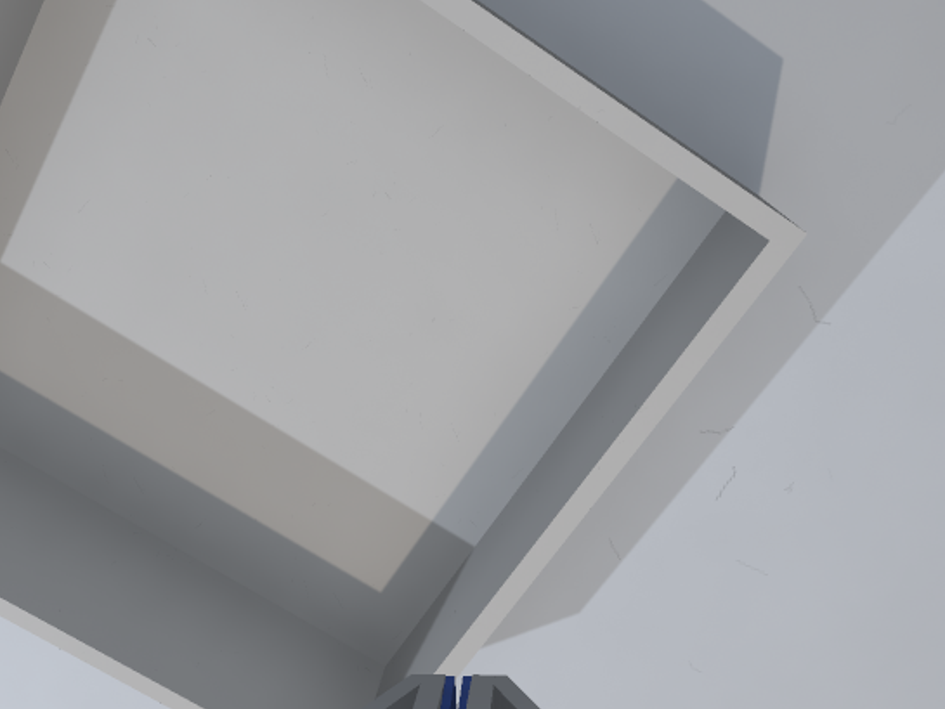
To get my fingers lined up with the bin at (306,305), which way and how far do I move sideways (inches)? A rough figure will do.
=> left by 3 inches
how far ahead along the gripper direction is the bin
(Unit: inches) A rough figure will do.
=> 7 inches
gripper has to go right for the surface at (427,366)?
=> no
